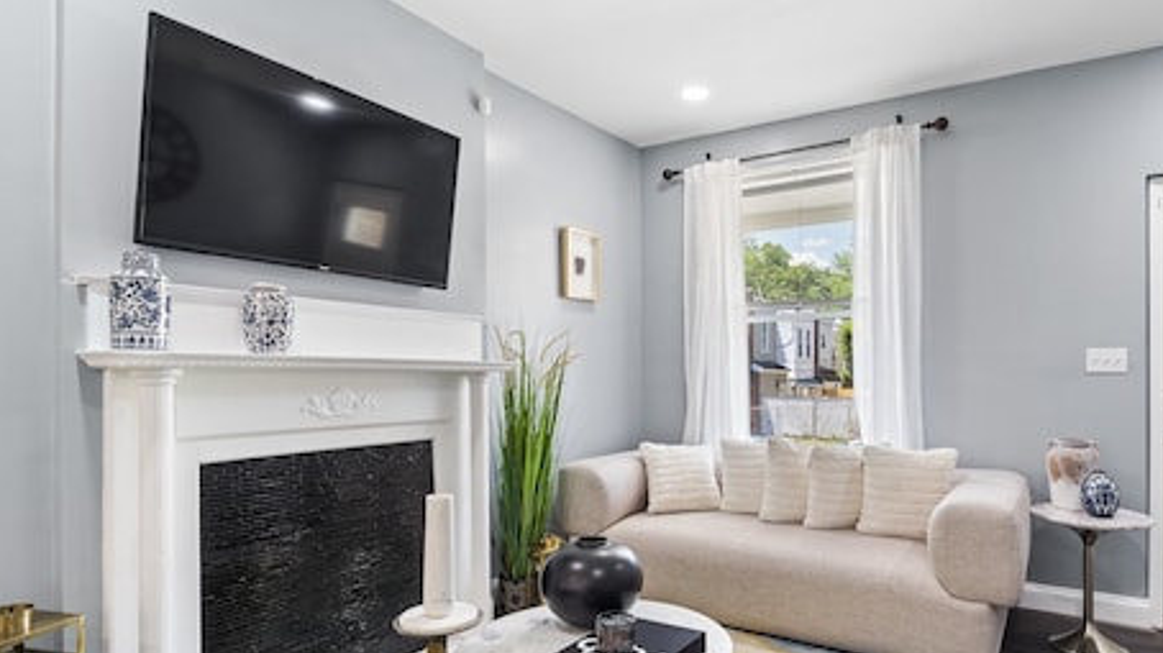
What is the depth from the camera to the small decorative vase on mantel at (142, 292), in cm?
184.6
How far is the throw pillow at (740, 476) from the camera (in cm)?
352.3
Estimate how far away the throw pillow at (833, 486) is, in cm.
320.9
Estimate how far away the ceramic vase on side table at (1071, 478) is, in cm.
294.1
